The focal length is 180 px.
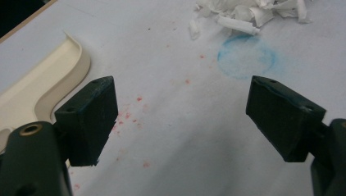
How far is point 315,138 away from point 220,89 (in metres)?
0.078

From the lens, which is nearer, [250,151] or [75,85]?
[250,151]

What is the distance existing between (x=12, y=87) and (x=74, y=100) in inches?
8.88

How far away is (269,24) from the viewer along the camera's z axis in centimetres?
16.0

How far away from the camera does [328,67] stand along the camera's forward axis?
12.5 cm

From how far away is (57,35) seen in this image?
10.79 inches

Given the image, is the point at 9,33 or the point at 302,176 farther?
the point at 9,33

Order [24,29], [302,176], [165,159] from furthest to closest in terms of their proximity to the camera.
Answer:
[24,29], [165,159], [302,176]

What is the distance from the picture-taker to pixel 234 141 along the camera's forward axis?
4.67 inches

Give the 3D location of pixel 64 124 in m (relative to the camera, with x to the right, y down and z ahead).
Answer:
(-0.043, 0.011, 0.069)

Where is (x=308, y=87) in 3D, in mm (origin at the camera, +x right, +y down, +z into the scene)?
(94, -7, 122)

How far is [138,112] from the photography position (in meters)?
0.153

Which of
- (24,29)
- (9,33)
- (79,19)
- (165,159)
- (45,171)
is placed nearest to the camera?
(45,171)

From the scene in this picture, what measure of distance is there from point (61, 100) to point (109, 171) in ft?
0.342

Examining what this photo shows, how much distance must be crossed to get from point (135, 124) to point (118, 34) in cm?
13.2

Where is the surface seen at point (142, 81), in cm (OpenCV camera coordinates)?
(-3.0, -1.7, 17.1)

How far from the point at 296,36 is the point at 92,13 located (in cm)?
27.5

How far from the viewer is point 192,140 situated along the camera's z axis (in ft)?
0.417

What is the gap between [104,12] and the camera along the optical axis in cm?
26.7

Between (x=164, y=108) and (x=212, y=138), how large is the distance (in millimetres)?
46

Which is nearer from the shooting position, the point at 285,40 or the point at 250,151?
the point at 250,151

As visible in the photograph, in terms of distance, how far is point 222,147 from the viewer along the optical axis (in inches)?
4.67

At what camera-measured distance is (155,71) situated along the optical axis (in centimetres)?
17.2
